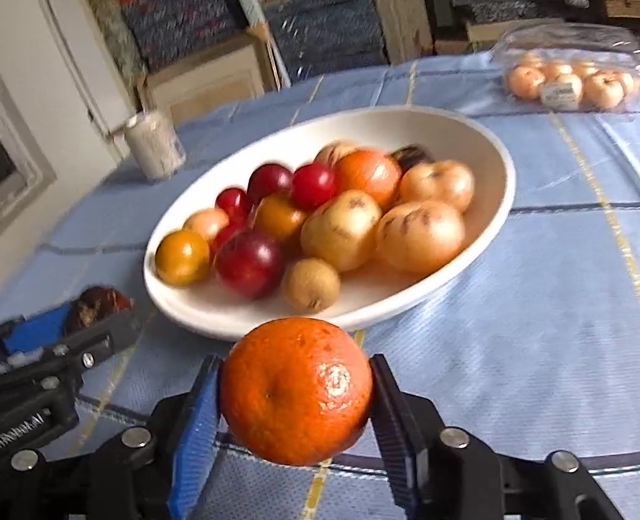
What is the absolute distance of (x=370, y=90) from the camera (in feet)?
1.591

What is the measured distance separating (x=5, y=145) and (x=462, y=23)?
66.19 inches

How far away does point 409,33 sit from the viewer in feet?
3.708

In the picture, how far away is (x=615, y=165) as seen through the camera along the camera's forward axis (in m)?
0.226

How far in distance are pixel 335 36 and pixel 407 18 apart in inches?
10.39

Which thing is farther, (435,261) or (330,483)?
(435,261)

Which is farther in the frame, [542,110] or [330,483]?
[542,110]

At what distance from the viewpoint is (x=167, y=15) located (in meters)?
1.295

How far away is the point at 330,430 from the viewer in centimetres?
9.4

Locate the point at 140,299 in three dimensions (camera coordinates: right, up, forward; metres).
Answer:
(-0.143, -0.031, 0.282)

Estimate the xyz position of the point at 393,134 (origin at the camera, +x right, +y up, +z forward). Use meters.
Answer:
(0.065, 0.108, 0.317)

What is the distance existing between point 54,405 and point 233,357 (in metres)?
0.070

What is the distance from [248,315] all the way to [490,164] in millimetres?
177

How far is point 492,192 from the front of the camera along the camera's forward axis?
207mm

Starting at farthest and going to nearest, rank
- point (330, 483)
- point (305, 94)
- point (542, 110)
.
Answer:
point (305, 94), point (542, 110), point (330, 483)

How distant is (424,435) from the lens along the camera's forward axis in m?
0.080

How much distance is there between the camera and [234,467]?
0.512ft

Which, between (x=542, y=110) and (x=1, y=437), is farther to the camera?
(x=542, y=110)

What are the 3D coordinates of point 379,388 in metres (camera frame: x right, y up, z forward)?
(0.017, -0.035, 0.101)

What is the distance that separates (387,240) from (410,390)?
0.232 ft

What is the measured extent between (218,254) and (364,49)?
1257 mm

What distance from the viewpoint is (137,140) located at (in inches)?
17.49

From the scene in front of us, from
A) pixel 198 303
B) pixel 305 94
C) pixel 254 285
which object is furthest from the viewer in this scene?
pixel 305 94
